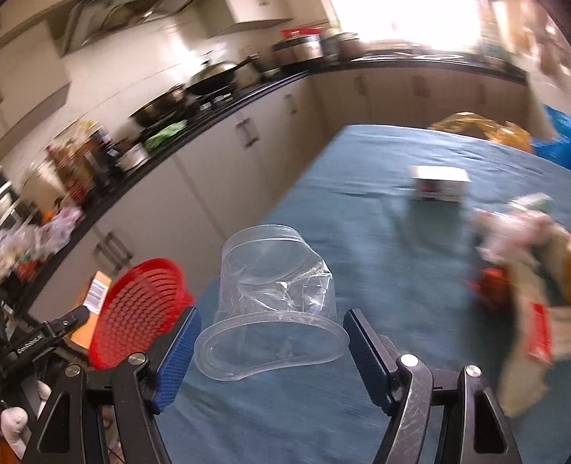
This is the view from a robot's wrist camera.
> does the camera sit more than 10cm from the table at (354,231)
Yes
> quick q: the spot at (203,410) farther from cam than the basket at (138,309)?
No
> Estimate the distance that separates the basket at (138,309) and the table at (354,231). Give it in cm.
39.3cm
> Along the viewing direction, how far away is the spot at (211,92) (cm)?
112.0cm
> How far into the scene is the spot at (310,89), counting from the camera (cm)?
140.5cm
